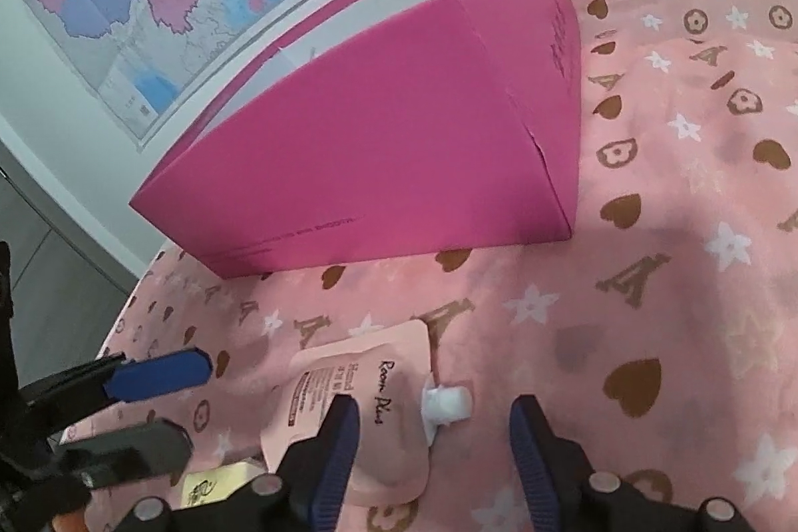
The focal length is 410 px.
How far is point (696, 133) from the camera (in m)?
0.142
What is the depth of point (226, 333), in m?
0.242
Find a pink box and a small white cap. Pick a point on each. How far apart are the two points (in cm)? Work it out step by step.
Pink box: pixel (432, 132), depth ~ 12.6 cm
Small white cap: pixel (443, 406), depth ~ 12.4 cm
Gap in the image plane ~ 8.7 cm
Depth gap = 12.6 - 12.4 = 0.2 cm
Distance = sqrt(gap in the image plane**2 + depth gap**2) = sqrt(8.7**2 + 0.2**2) = 8.7 cm
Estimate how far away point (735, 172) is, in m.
0.121
